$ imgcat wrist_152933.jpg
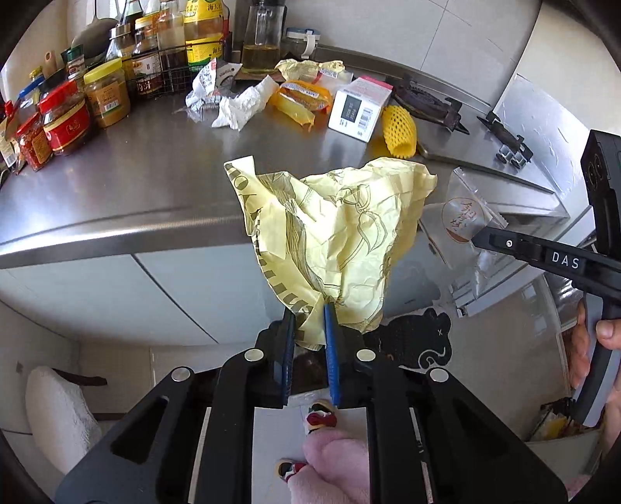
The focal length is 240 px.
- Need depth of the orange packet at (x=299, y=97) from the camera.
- 0.283 m
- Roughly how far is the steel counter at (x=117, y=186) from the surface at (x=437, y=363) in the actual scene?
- 1.254 m
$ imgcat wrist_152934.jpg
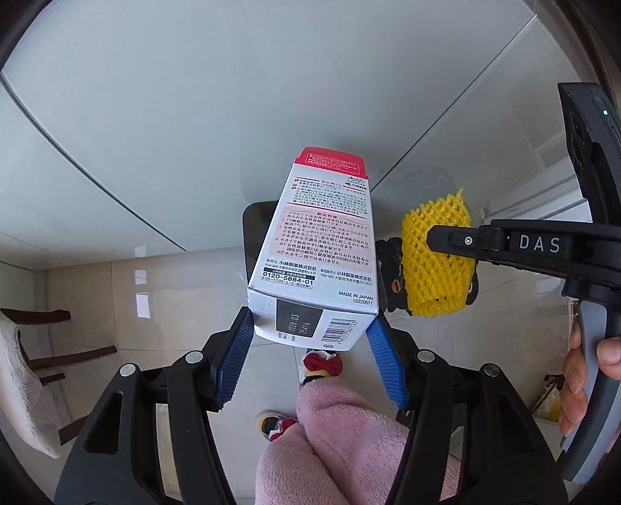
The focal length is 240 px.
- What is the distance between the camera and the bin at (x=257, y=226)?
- 0.348 m
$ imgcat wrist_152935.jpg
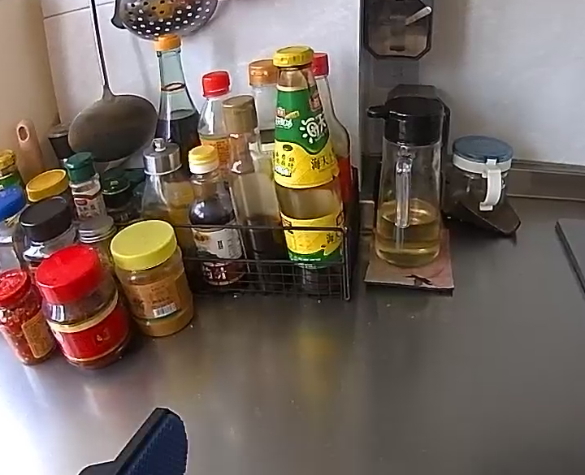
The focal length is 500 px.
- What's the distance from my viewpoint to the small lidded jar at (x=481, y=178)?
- 0.613 m
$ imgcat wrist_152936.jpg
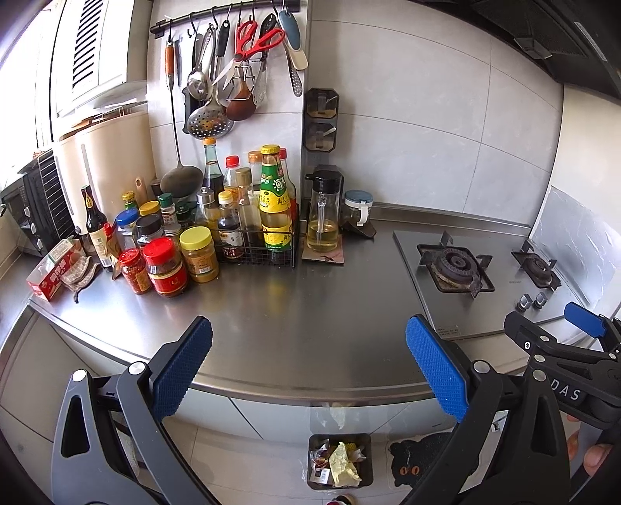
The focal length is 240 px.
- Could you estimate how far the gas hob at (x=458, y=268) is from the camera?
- 0.531 m
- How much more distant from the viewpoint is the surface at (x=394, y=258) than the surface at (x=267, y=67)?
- 0.174 m
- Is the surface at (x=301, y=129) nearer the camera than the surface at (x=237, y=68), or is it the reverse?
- the surface at (x=237, y=68)
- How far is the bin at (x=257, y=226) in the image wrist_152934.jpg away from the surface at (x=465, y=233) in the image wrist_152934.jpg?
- 0.288 m
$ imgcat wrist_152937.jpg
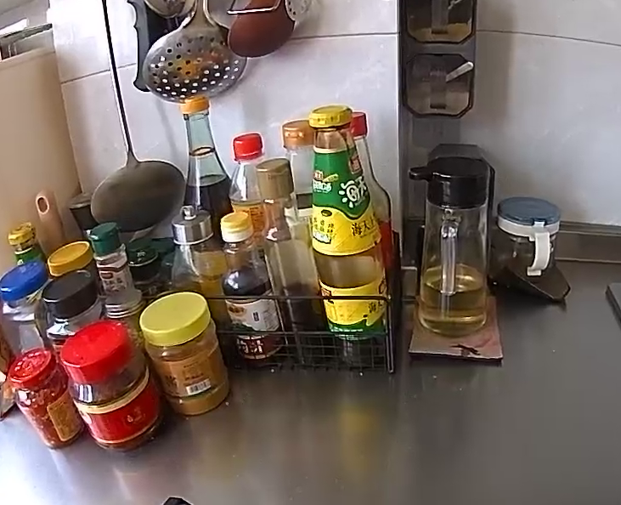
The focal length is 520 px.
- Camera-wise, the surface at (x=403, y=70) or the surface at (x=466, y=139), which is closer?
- the surface at (x=403, y=70)
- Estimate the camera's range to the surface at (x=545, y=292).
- 0.610 m
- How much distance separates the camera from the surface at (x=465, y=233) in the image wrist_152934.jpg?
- 0.116 m
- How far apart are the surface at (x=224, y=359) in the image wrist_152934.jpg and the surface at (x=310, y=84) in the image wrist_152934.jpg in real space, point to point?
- 0.176 m
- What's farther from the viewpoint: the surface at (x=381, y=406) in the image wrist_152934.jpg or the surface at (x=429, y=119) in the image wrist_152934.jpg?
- the surface at (x=381, y=406) in the image wrist_152934.jpg
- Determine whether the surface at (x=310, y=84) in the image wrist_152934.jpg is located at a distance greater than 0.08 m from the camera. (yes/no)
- yes
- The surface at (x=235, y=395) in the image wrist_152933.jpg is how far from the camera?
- 0.057 m
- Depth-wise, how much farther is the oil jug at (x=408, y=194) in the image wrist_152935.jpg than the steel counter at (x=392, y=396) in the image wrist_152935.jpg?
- 0.101 m
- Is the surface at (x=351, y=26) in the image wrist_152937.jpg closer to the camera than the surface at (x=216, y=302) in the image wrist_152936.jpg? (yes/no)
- no
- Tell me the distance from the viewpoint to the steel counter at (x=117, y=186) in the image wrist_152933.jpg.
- 0.184 m
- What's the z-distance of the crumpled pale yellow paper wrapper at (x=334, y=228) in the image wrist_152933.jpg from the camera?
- 0.114 m
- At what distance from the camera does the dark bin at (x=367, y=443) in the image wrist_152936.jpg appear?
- 0.565 m
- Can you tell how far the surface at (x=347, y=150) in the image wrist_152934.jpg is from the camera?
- 0.242 m
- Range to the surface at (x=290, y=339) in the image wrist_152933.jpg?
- 0.092 m
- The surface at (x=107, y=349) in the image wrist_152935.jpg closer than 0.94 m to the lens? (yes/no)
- yes
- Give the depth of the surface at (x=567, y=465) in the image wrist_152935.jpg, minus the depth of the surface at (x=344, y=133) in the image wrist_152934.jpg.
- 0.124 m
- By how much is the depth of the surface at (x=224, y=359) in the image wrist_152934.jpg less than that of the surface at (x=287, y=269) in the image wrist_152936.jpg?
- 0.468 m
